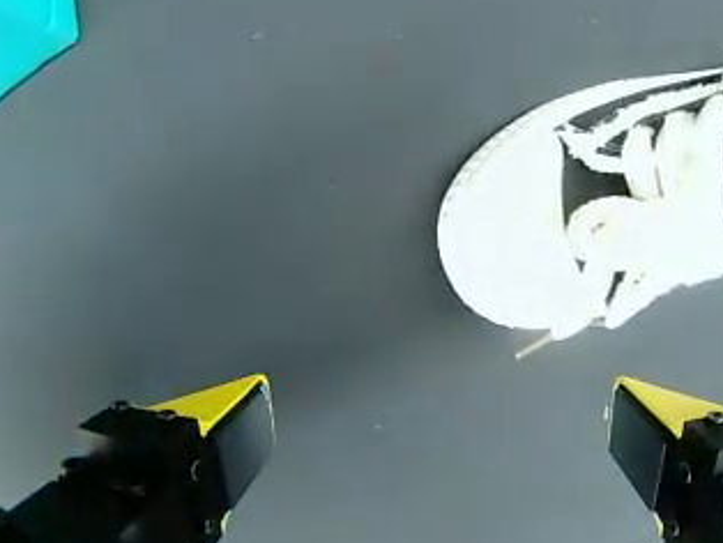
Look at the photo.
From this vantage point, how far off is the spot at (556,387)?
(A) 23.6 cm
(B) 52.2 cm
(C) 35.1 cm
Answer:
A
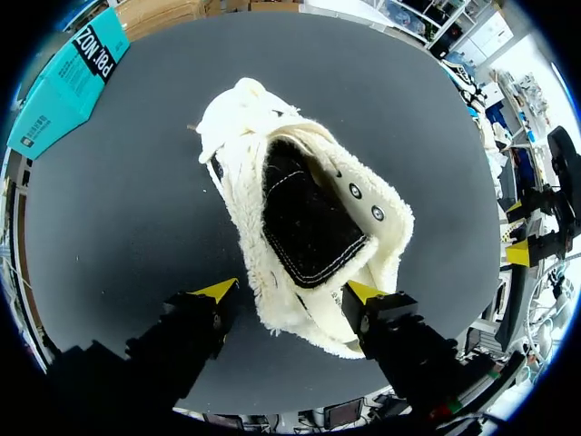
From this vantage point, how far off is the spot at (248,312)?
(A) 7.7 cm
(B) 15.9 cm
(C) 68.4 cm
(D) 33.0 cm
Answer:
B
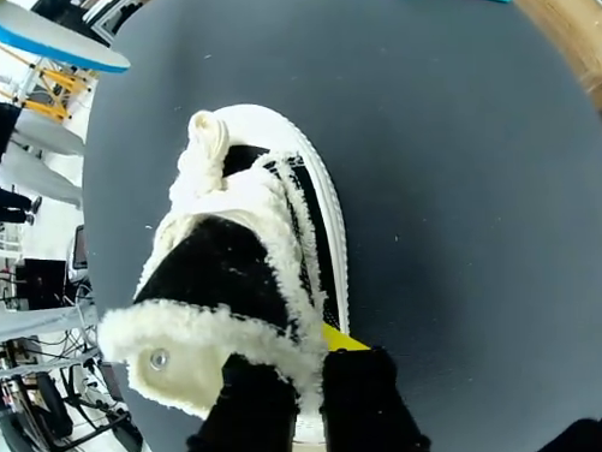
From this vantage point, how far off is the spot at (356,298)?
(A) 4.0 cm
(B) 8.1 cm
(C) 16.7 cm
Answer:
C
